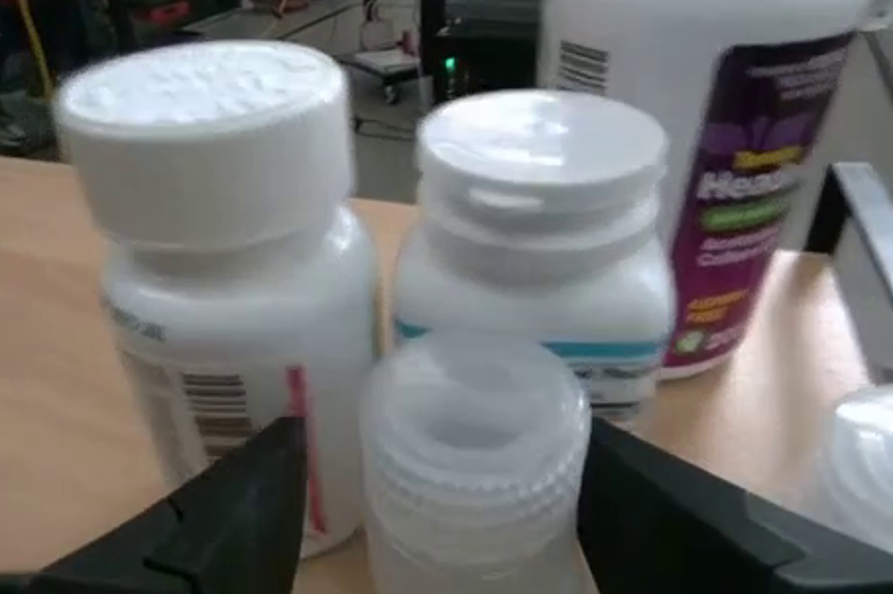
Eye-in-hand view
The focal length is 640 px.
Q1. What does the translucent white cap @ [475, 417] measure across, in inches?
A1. 1.2

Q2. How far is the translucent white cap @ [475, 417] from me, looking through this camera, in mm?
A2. 89

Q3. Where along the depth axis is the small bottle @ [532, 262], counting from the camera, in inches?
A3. 3.8

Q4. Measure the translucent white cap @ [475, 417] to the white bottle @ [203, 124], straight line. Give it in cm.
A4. 5.4

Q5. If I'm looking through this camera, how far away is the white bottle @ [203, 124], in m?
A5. 0.084

